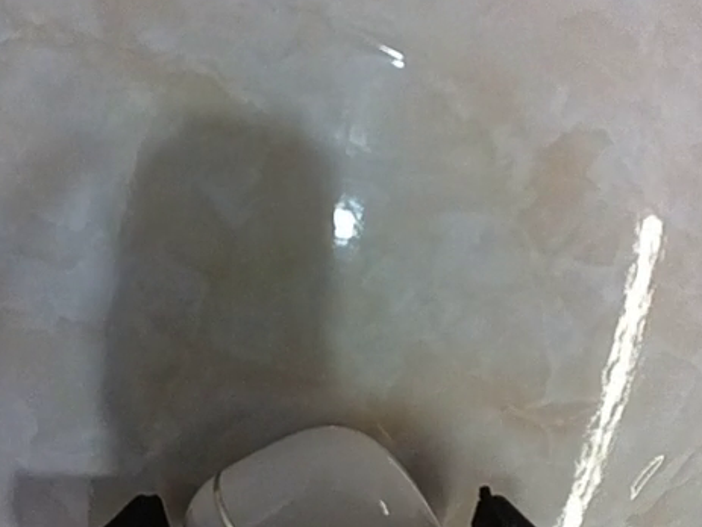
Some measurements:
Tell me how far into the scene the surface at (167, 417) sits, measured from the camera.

Around 9.6 cm.

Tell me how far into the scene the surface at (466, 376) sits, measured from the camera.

Around 10.2 cm.

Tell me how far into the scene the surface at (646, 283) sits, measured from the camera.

Around 10.7 cm.

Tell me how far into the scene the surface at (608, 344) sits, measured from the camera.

Around 10.6 cm.

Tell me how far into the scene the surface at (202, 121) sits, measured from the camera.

Around 9.3 cm.

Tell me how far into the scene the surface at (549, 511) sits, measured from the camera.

Around 10.7 cm.

